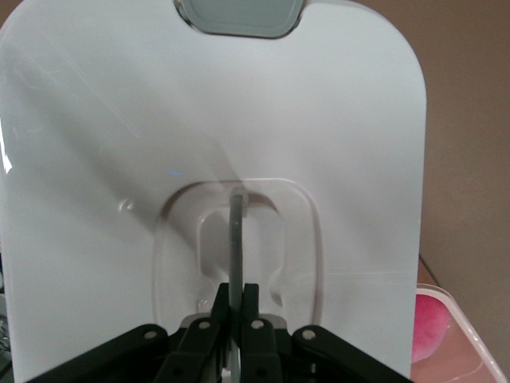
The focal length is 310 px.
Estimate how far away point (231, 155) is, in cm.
17.0
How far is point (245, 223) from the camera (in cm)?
17.6
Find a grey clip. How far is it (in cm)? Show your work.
Location: (239, 13)
Edges: (183, 19), (299, 19)
Apparent size = 299 − 183 = 116 px
Physical size ≈ 5.9 cm
Depth = focal length × physical size ÷ apparent size = 310 × 5.9 ÷ 116 = 15.8 cm
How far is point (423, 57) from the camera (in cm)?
39.7
